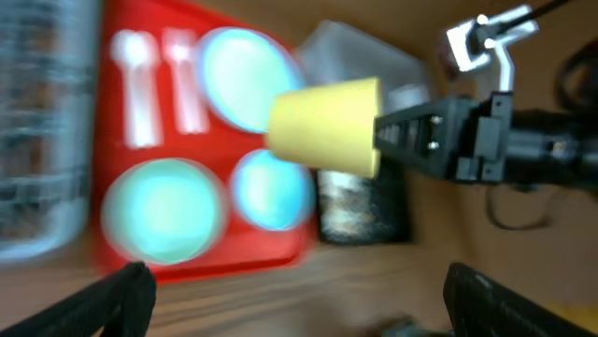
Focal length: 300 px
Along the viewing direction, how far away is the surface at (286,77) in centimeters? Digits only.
54.6

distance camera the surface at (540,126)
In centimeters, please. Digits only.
21.4

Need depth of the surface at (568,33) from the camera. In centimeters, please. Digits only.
68.0

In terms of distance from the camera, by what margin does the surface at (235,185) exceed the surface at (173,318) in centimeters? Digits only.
8.9

